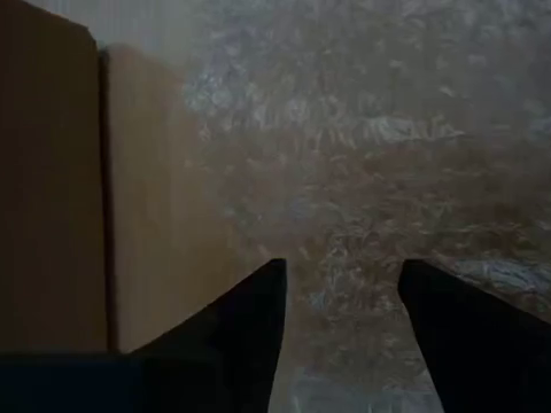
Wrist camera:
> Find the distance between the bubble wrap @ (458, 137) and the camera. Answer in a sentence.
Along the camera's viewing axis, the bubble wrap @ (458, 137) is 9.7 centimetres out.
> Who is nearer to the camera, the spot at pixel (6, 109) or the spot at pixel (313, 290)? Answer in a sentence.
The spot at pixel (6, 109) and the spot at pixel (313, 290) differ in depth, and the closer of them is the spot at pixel (313, 290).
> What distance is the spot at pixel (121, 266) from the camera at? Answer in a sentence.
In camera coordinates, the spot at pixel (121, 266) has a depth of 17.2 centimetres.
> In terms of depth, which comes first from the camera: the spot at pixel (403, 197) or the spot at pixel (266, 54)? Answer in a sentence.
Comparing how far the spot at pixel (403, 197) and the spot at pixel (266, 54) are from the camera, the nearer is the spot at pixel (403, 197).
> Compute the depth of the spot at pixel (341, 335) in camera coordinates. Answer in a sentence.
The camera is separated from the spot at pixel (341, 335) by 11.8 centimetres.
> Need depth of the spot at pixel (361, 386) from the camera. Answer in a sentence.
In this image, the depth of the spot at pixel (361, 386) is roughly 11.4 centimetres.
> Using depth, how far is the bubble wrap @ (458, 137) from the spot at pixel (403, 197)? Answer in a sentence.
The direct distance between the bubble wrap @ (458, 137) and the spot at pixel (403, 197) works out to 2.2 centimetres.
